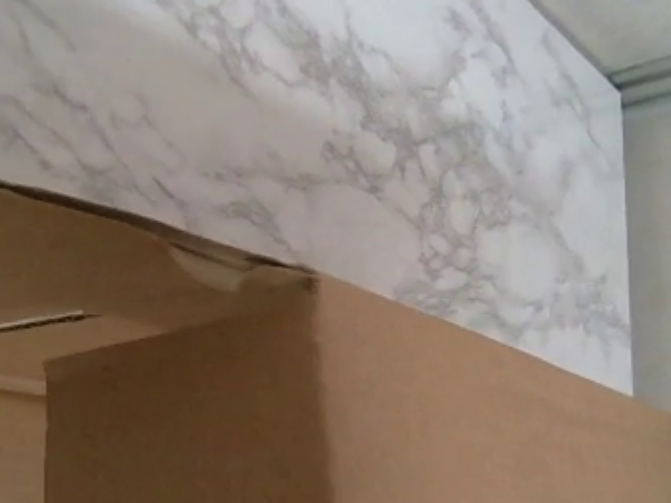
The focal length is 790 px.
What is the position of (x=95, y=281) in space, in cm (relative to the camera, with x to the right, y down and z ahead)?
(-3.4, 0.4, 10.8)

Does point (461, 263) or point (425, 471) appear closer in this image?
point (425, 471)

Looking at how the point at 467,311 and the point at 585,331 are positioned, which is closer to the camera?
the point at 467,311

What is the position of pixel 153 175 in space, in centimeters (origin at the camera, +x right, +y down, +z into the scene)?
(-7.1, -3.0, 30.4)

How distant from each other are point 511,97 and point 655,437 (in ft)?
1.287

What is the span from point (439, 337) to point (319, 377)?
37 mm

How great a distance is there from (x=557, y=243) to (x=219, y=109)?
1.175 feet

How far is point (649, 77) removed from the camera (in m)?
0.807

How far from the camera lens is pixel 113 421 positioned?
113 millimetres

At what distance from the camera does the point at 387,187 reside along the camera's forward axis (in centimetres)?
43.9

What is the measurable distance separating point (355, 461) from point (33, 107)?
20.6 cm

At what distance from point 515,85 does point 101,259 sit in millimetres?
536

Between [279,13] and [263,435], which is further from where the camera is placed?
[279,13]

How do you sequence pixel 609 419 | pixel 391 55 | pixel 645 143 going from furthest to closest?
1. pixel 645 143
2. pixel 391 55
3. pixel 609 419

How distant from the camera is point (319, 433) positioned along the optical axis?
10.3cm

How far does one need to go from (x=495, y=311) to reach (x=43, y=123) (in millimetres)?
339

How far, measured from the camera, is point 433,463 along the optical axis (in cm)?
12.4

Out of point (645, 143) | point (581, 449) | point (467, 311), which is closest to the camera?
point (581, 449)

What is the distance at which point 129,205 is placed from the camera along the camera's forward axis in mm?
291

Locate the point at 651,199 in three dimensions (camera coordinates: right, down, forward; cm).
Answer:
(29.8, -4.8, 80.0)

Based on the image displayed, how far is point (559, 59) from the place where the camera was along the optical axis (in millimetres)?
672

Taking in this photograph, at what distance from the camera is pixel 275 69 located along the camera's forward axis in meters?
0.375

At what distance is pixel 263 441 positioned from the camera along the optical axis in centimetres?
10.4
